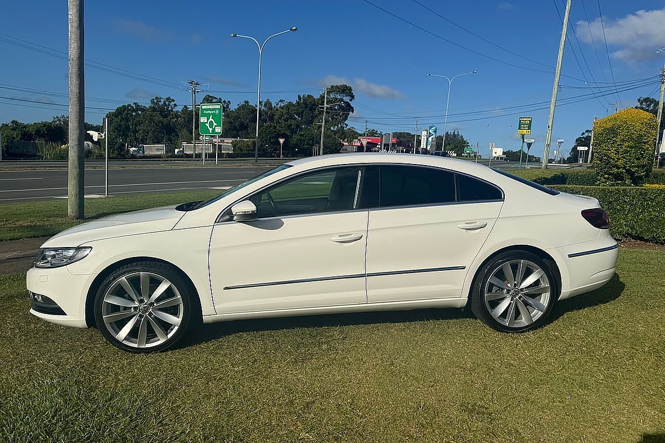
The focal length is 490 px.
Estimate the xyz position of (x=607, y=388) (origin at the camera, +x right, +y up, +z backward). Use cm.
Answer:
(188, -114, -333)

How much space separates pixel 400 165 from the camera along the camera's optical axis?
4.24 metres

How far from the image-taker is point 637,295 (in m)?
5.20

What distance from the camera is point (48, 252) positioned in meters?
3.88

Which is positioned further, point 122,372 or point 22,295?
point 22,295

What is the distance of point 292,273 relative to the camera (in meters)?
3.89

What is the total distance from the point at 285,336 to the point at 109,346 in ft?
4.70

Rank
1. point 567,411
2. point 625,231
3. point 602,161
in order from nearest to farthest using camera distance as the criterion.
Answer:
1. point 567,411
2. point 625,231
3. point 602,161

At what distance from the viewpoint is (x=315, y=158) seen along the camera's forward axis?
4406 millimetres

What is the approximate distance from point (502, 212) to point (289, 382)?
2.27 m

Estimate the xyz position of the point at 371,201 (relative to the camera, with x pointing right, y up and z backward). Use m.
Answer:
(0.33, 0.17, -4.09)

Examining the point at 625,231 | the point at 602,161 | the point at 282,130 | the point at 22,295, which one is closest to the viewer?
the point at 22,295

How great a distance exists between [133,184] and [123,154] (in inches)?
1535

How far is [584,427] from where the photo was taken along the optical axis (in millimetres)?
2895

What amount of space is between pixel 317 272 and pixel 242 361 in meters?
0.90

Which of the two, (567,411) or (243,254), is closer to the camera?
(567,411)

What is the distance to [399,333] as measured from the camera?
4254mm

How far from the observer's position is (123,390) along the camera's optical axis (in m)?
3.27

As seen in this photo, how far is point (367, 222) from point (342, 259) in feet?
1.18

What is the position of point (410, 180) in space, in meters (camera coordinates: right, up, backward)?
(0.68, 0.35, -4.20)

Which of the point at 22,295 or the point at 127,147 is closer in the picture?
the point at 22,295

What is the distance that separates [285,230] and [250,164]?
42.5m

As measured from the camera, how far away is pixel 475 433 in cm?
285
